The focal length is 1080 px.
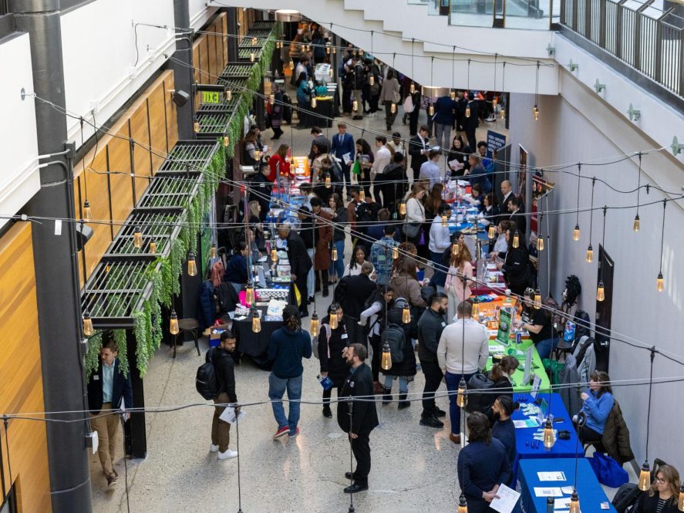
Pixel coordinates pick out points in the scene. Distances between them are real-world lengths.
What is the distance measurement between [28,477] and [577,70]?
8862 millimetres

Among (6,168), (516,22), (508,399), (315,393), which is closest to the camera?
(6,168)

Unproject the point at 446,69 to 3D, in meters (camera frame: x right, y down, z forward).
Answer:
(1.52, -2.72, 15.69)

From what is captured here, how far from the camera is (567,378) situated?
11517 millimetres

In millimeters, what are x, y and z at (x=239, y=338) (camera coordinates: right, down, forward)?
(-1306, 1041, 13746)

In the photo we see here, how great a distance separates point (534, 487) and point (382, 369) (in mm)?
3292

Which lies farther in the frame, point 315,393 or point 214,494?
point 315,393

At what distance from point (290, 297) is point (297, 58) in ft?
58.4

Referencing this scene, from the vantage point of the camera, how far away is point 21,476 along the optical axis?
839 centimetres

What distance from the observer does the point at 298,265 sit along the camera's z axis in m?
14.9

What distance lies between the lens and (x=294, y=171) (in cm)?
1974

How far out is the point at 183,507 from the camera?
413 inches

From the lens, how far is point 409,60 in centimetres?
1604

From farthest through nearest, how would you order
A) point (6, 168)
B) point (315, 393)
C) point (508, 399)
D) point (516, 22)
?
point (516, 22) > point (315, 393) > point (508, 399) > point (6, 168)

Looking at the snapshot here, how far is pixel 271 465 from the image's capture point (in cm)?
1136

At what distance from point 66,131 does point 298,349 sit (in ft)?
12.6

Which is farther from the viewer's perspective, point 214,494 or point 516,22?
point 516,22

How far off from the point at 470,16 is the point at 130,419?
7717mm

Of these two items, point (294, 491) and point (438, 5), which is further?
point (438, 5)

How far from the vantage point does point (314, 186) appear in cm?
1736

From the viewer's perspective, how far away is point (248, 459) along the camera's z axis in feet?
37.7

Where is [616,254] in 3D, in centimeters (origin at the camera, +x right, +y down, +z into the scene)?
(326, -3, 1278)

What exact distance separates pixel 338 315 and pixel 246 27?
45.7ft
